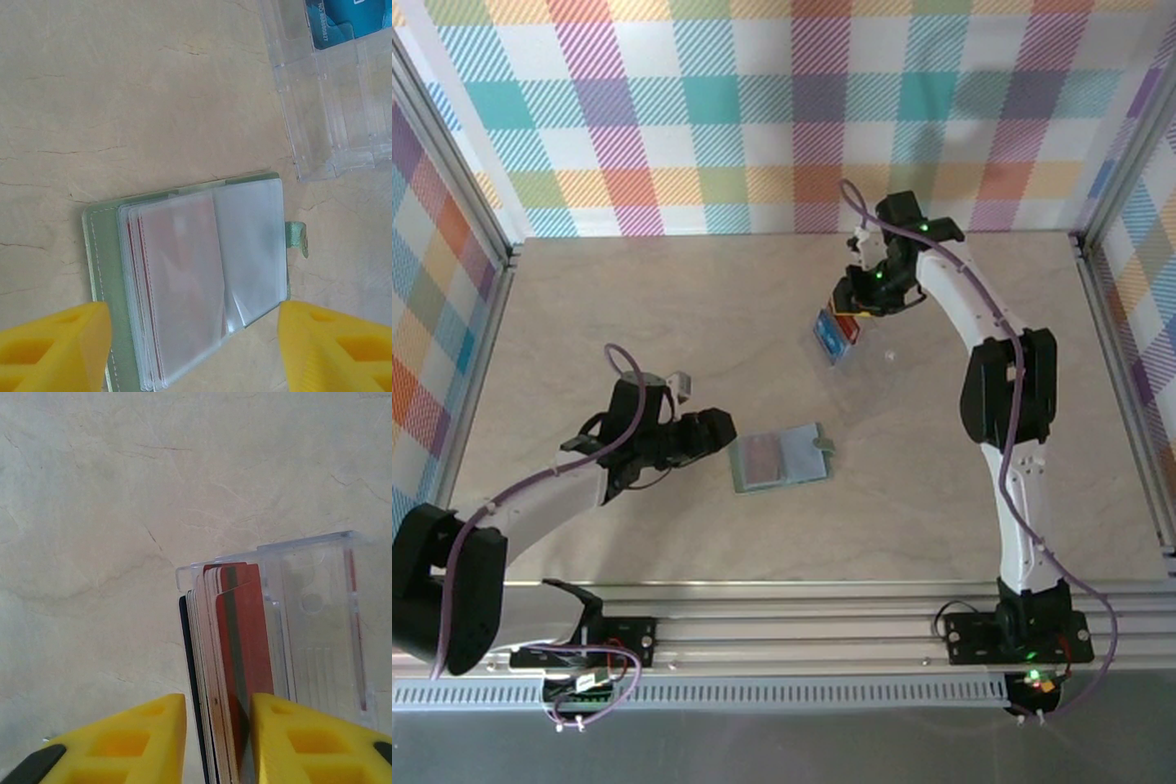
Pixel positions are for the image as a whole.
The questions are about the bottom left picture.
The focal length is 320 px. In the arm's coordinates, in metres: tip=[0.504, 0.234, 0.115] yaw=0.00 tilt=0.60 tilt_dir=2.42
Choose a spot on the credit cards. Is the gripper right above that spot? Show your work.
Credit cards: pixel (236, 653)
Spot straight below the gripper: (216, 710)
Error right in the image ≈ 0.006 m
Error up in the image ≈ 0.017 m
Image right, in the arm's axes = (cos(yaw), sin(yaw)) = (cos(0.00), sin(0.00)) = (1.000, 0.000)
Image up, in the arm's axes = (-sin(yaw), cos(yaw)) = (0.000, 1.000)
Move = error right · image right + error up · image up = 0.006 · (1.000, 0.000) + 0.017 · (0.000, 1.000) = (0.006, 0.017) m
New position = tip + move = (0.504, 0.234) + (0.006, 0.017) = (0.510, 0.251) m
Length of the move = √(0.006² + 0.017²) = 0.018 m
Lined up (within 0.02 m)? 0.018 < 0.02, so yes
